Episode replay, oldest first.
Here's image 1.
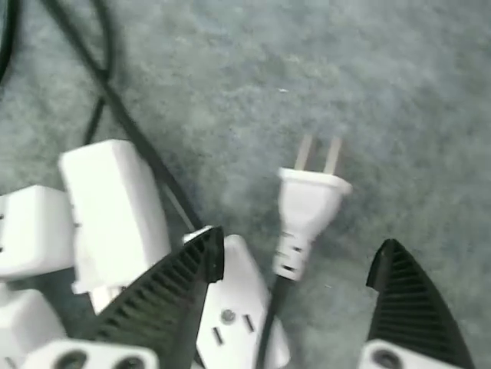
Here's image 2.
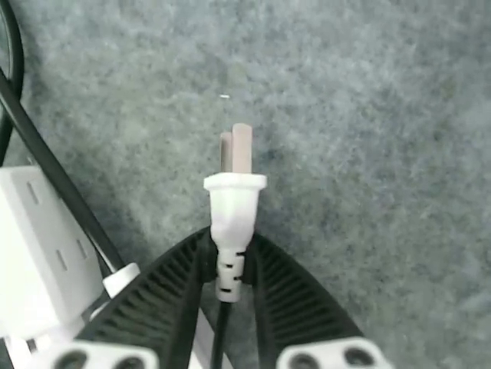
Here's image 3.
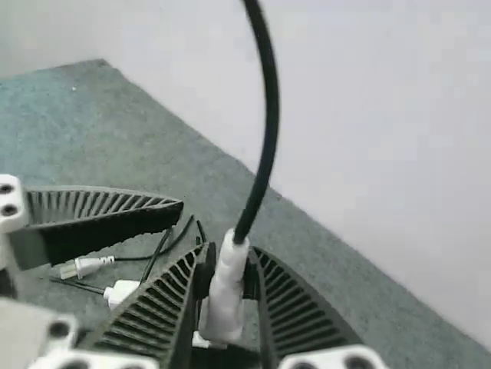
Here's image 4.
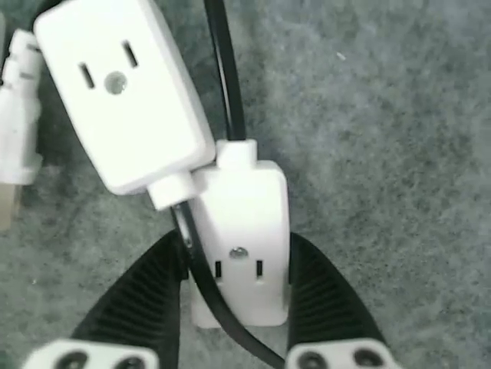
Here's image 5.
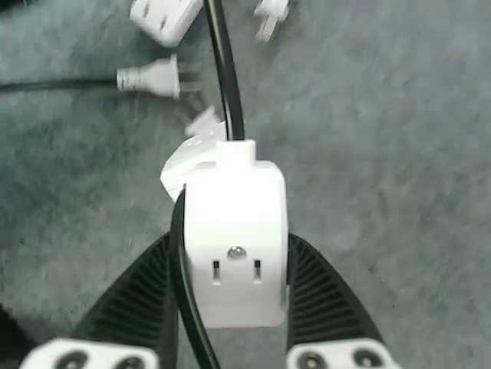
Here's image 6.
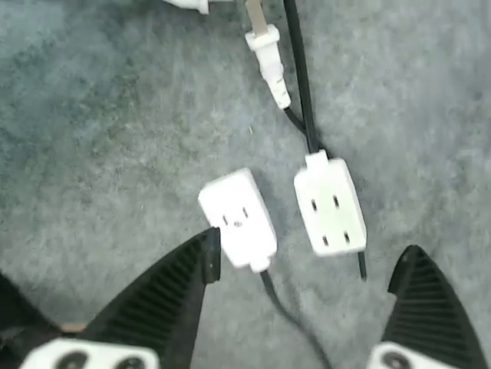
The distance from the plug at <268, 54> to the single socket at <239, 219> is 8.3cm.
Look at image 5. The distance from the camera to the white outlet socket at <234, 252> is 11.2cm.
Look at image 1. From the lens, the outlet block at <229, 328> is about 14.0cm away.
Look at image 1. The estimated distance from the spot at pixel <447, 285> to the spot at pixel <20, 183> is 18.9cm.
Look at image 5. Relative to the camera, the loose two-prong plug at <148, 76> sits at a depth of 21.6cm.
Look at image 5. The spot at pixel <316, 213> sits 25.7cm from the camera.
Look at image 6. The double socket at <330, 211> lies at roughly 18.4cm from the camera.
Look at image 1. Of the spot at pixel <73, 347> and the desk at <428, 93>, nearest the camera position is the spot at pixel <73, 347>.
